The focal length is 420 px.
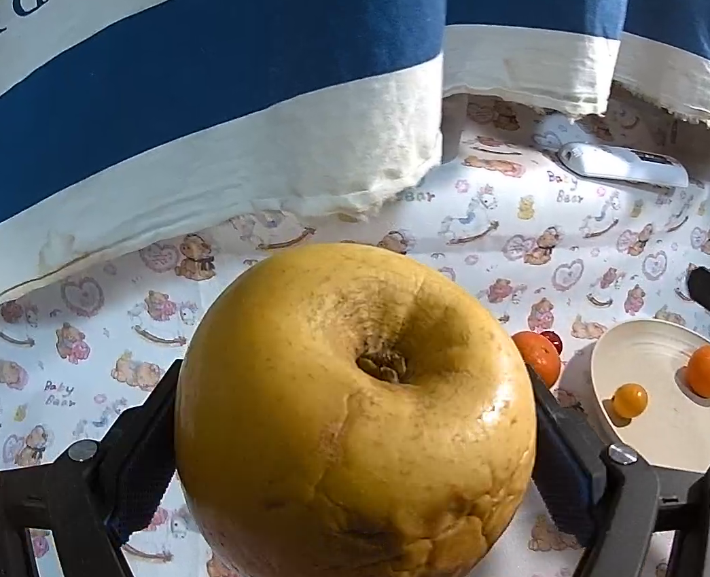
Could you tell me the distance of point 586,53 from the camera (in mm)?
171

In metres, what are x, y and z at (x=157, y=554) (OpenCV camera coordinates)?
(-0.107, 0.150, 0.179)

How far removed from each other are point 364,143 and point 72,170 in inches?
5.59

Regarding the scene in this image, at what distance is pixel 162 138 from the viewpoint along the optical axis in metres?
0.165

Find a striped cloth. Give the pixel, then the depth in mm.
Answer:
(188, 22), 140 mm

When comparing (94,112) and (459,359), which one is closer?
(459,359)

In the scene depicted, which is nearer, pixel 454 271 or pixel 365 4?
pixel 365 4

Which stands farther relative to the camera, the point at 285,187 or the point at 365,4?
the point at 285,187

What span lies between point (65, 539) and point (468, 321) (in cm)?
8.8

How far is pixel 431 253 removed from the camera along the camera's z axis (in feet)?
0.963

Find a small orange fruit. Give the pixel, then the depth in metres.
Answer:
(631, 400), 0.248 metres

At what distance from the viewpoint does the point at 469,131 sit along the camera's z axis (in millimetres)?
334

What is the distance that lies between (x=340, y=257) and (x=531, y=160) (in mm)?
259

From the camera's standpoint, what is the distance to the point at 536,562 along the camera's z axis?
0.186 meters

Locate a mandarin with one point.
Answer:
(709, 372)

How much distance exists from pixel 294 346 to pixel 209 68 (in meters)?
0.137

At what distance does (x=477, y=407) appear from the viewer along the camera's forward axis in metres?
0.073

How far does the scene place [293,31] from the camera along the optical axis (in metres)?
0.130

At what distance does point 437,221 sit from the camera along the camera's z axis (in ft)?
0.901

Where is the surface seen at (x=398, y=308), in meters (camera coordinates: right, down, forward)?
(0.009, 0.004, 0.088)

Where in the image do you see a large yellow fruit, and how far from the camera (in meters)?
(351, 443), 0.065 meters
